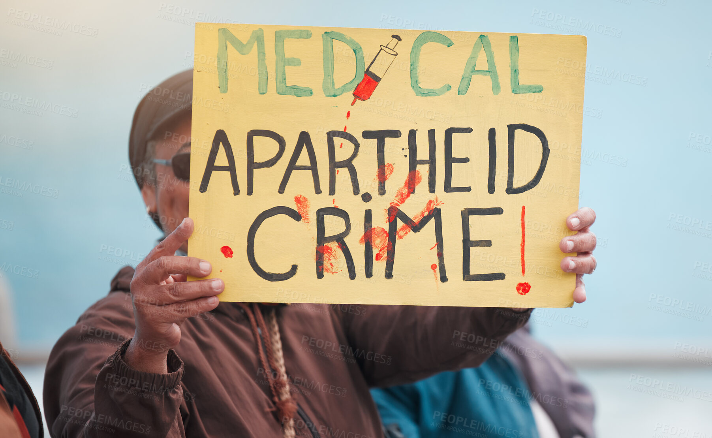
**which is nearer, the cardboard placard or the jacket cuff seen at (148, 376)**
jacket cuff

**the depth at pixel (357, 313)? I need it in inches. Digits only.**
35.2

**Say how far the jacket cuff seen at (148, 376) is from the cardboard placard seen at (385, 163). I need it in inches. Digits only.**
13.9

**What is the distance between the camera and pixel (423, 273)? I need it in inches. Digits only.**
24.5

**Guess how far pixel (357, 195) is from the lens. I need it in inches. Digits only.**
24.5

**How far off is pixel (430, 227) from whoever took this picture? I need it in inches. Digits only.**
24.7

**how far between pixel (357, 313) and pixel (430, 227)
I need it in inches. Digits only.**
12.5

